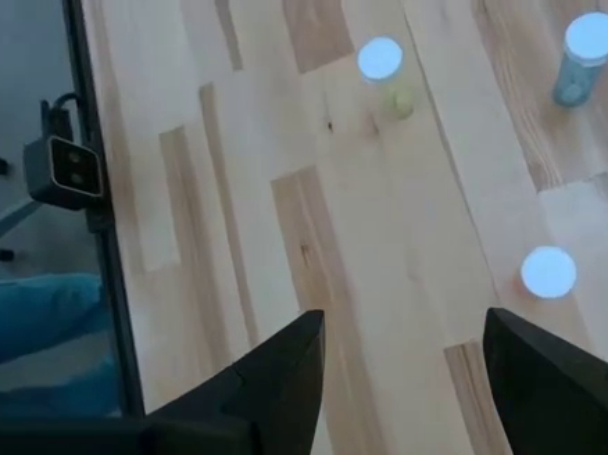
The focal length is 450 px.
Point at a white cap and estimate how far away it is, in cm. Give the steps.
Position in the image: (547, 265)
Edges: (521, 271), (575, 271)
Size in pixels = 575 - 521 = 54 px
Real size: about 2.6 cm
Depth = focal length * real size / size in pixels = 450 * 2.6 / 54 = 21.7 cm
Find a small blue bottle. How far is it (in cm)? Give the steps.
Position in the image: (594, 29)
Edges: (564, 50), (603, 69)
Size in pixels = sqrt((603 - 564)^2 + (69 - 50)^2) = 43 px
Real size: about 2.4 cm
Depth = focal length * real size / size in pixels = 450 * 2.4 / 43 = 25.1 cm
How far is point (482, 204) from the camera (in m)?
0.30
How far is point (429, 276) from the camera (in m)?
0.30
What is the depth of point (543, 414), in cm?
7.7
